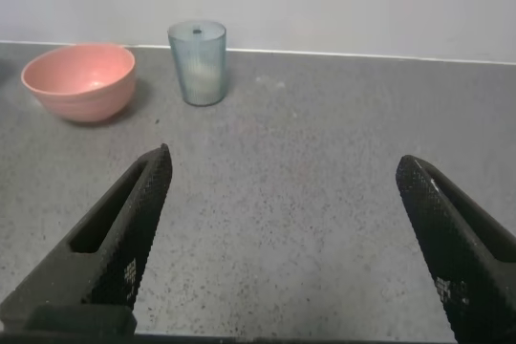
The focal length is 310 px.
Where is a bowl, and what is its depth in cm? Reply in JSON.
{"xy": [79, 81], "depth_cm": 48.5}
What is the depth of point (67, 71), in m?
0.47
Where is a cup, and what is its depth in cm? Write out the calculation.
Location: (198, 62)
Edge pixels: (196, 21), (199, 106)
Size in the image = sqrt((199 - 196)^2 + (106 - 21)^2) = 85 px
True size ≈ 12.9 cm
Distance from the camera = focal length * true size / size in the image = 310 * 12.9 / 85 = 47.0 cm
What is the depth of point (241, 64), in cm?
61.0
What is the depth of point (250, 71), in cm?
58.9
